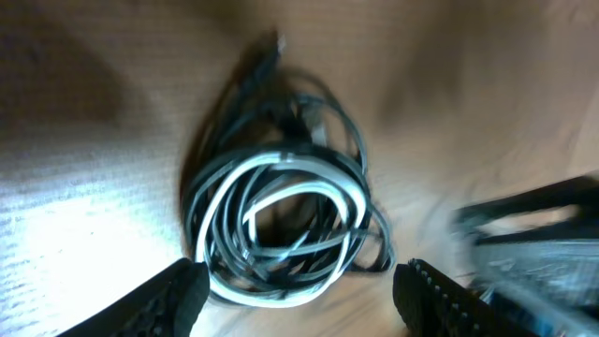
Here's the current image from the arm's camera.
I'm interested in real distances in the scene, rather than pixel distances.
Query: How far is it from pixel (48, 123) over to pixel (350, 99)?
Result: 151 millimeters
Query: How far is it from pixel (127, 71) over to pixel (313, 162)?
Result: 84 millimeters
Query: How far is it from pixel (484, 234) over to pixel (270, 157)?
Result: 115 millimeters
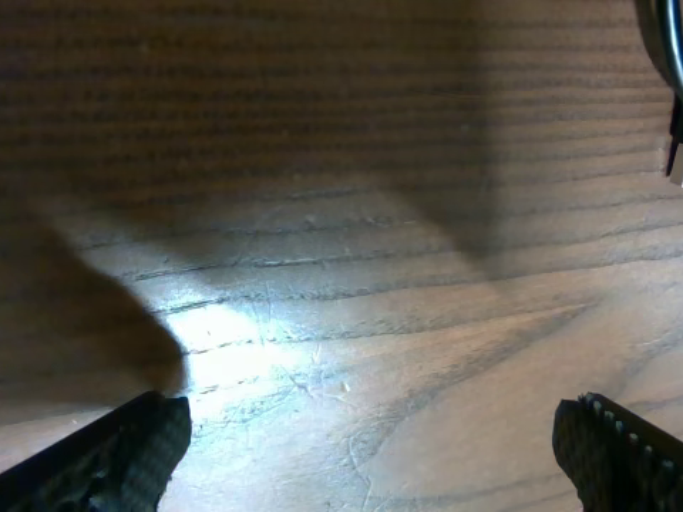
Query: How far is it from pixel (170, 323) over to pixel (14, 147)?
Result: 41 millimeters
Query: How far is it from pixel (91, 229) over to pixel (263, 246)?
Result: 31 millimeters
Query: How far is it from pixel (83, 36) over to pixel (343, 61)?
Result: 42 millimeters
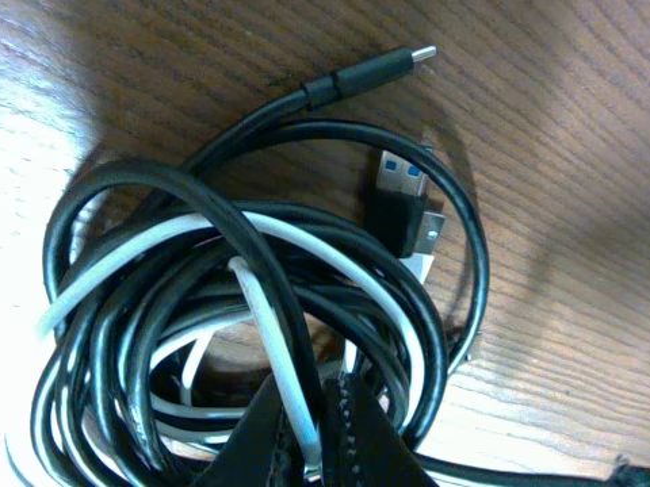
Query: How far is it from pixel (370, 280) over to pixel (462, 283)?
Result: 59 millimeters
Query: How far is it from pixel (512, 272) over to pixel (157, 271)?
Result: 118 millimeters
Query: How far is it from pixel (618, 106) over to pixel (603, 33)?
Result: 25 millimeters
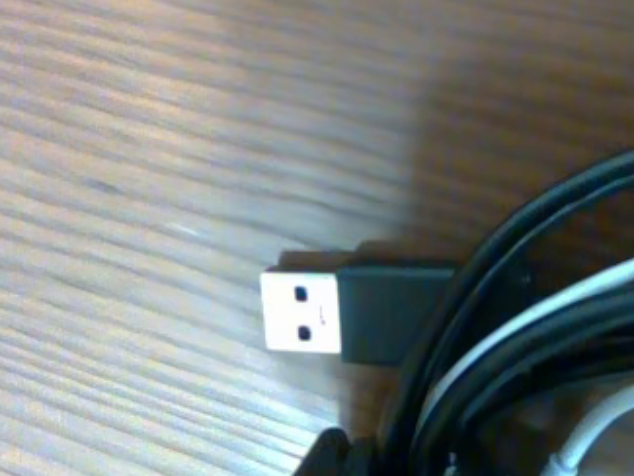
Query: How far is it from pixel (176, 461) over to pixel (459, 147)?
Result: 73 millimeters
Query: How far is it from pixel (582, 359) over to pixel (63, 158)?
Result: 85 millimeters
Query: How far is it from pixel (186, 196) over to pixel (71, 260)?
Result: 25 millimeters
